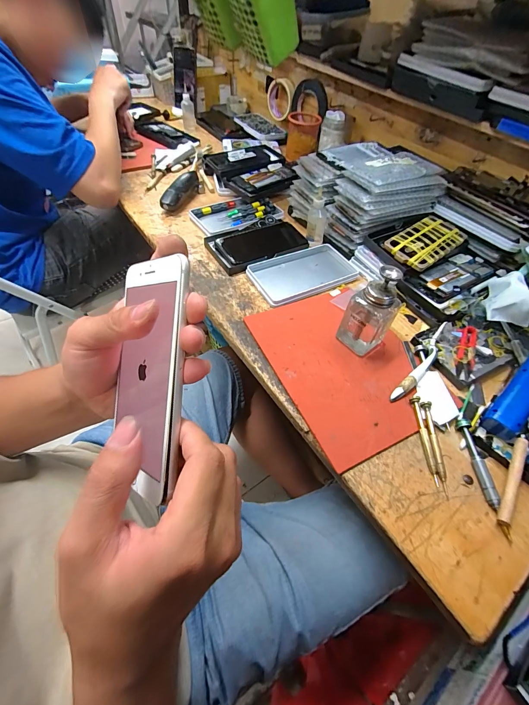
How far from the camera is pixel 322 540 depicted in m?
0.39

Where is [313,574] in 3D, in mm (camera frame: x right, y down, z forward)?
(59, 267, 367)

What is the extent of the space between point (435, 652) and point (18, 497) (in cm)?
51.2

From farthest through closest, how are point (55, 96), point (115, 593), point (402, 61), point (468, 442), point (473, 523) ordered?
point (55, 96) > point (402, 61) > point (468, 442) > point (473, 523) > point (115, 593)

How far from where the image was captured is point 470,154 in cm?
56.4

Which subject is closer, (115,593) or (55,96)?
(115,593)

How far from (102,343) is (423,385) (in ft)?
1.24

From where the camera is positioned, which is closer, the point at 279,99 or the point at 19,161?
the point at 19,161

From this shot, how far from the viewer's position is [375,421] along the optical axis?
37.3cm

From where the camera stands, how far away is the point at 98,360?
0.702ft

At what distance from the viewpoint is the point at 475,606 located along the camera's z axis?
271 millimetres

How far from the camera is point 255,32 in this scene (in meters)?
0.43

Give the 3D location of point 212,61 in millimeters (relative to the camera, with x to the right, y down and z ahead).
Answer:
(-174, -985, 1030)

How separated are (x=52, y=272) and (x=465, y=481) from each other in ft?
2.90

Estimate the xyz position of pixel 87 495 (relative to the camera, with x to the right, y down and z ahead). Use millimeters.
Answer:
(-87, 71, 151)

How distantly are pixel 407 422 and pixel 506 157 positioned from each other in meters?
0.52

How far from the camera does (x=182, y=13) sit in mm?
1018

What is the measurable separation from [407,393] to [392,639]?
0.60 metres

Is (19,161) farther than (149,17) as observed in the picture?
No

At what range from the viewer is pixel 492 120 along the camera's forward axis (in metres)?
0.47

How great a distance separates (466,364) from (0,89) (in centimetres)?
83.3

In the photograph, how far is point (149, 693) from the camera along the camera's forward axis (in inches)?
6.52

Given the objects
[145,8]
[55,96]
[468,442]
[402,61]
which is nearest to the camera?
[468,442]
